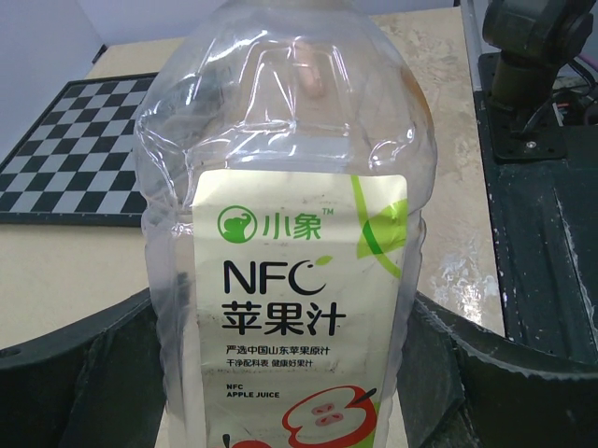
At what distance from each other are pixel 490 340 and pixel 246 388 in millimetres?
64

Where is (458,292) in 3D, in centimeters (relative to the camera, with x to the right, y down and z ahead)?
(14.0, 6.0, 33.2)

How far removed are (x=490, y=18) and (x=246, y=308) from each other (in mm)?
404

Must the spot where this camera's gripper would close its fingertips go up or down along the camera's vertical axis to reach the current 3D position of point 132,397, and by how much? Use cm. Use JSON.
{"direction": "down", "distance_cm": 2.3}

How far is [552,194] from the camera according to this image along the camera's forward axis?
1.187ft

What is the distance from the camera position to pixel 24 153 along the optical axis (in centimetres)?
56.2

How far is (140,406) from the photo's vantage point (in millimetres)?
106

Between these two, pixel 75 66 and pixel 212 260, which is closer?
pixel 212 260

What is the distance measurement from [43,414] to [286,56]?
0.092 m

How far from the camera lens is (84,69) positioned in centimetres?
74.9

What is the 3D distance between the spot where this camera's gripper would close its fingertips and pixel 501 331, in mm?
243

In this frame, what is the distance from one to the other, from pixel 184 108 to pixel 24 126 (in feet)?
2.376

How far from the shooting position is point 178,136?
0.286 ft

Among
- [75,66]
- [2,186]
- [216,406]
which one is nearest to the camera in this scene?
[216,406]

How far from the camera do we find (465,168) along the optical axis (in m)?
0.410

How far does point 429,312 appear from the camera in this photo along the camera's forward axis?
105 millimetres

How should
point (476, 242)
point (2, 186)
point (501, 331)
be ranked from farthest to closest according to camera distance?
1. point (2, 186)
2. point (476, 242)
3. point (501, 331)

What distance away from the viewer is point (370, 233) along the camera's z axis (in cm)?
8.5

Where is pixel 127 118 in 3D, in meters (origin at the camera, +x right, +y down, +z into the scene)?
(-0.275, -0.169, 0.560)

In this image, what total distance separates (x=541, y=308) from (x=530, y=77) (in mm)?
243

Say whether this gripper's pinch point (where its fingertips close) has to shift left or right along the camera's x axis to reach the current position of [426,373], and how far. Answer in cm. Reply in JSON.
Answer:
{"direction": "right", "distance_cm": 4.1}

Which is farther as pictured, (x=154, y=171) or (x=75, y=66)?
(x=75, y=66)

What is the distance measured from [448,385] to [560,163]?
1.286 feet

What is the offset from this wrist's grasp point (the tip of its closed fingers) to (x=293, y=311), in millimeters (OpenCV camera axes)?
(5, -3, -57)

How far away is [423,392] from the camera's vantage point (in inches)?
4.00

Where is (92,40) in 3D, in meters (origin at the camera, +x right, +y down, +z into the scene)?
(-0.453, -0.399, 0.770)

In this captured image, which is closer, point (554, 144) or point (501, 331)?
point (501, 331)
